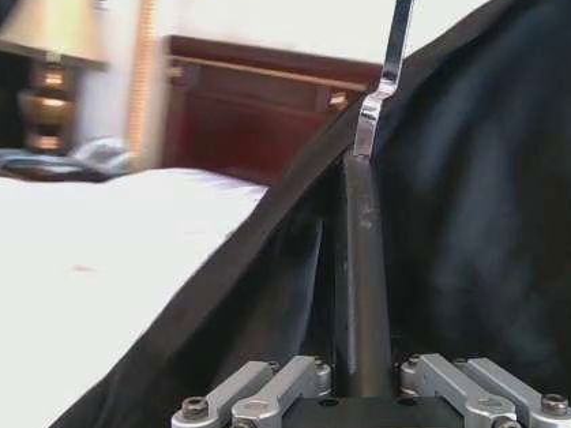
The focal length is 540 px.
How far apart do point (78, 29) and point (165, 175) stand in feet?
2.706

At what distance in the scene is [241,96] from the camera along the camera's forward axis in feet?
7.081

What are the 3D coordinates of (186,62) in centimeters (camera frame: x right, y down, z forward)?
(-40.6, -62.6, 226.4)

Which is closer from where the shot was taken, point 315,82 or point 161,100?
point 315,82

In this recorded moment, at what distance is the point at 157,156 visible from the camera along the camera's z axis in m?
2.406

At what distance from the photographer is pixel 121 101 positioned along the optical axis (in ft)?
8.419

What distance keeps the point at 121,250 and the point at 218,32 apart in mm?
1382

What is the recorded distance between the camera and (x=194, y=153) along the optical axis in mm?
2314

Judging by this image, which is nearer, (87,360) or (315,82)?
(87,360)

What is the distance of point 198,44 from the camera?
2.222m

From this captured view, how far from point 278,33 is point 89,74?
1.065 m

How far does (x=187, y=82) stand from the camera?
2.282 m

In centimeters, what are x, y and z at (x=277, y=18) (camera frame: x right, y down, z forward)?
(-2.8, -75.9, 210.9)

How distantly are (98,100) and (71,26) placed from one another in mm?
414

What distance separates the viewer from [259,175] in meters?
2.157

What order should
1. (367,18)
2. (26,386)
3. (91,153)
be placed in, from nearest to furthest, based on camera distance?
1. (26,386)
2. (367,18)
3. (91,153)

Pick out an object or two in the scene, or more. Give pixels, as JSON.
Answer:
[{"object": "black clothes hanger", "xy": [360, 248]}]

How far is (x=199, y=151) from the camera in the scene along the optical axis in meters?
2.296
